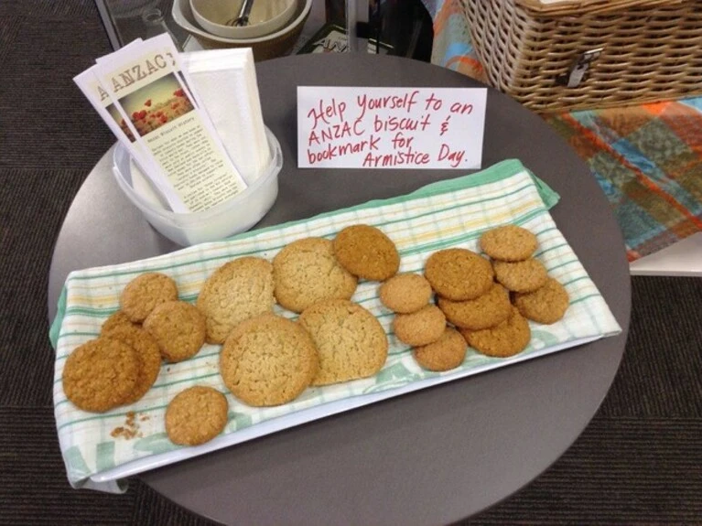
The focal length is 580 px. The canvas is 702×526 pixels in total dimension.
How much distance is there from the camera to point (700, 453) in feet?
4.16

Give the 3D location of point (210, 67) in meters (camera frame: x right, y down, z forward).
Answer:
(-0.17, -0.23, 0.69)

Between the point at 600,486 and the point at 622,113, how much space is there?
0.77m

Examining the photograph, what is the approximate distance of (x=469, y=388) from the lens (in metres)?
0.70

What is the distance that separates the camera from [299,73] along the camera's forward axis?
1.02 m

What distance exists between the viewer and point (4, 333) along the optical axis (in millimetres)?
1443

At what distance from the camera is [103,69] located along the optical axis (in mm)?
641

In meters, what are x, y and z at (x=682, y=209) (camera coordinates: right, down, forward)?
(0.64, -0.10, 1.12)

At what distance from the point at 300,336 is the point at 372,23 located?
3.06ft

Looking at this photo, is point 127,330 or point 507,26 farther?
point 507,26

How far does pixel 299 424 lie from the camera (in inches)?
26.7

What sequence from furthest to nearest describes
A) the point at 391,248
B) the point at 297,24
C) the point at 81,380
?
the point at 297,24, the point at 391,248, the point at 81,380

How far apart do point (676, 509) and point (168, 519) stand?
105 centimetres

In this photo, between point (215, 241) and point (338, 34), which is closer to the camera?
point (215, 241)

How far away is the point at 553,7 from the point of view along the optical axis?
726 millimetres

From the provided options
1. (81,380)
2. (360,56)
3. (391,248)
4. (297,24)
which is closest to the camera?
(81,380)

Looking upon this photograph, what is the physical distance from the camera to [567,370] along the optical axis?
71 centimetres

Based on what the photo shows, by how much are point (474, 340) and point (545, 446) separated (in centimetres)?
14

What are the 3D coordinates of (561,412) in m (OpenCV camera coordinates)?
(0.25, 0.18, 0.69)

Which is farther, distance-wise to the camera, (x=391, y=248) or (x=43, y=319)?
(x=43, y=319)

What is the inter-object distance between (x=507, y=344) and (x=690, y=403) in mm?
892

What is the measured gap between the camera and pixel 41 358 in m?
1.40

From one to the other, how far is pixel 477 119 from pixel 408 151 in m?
0.11
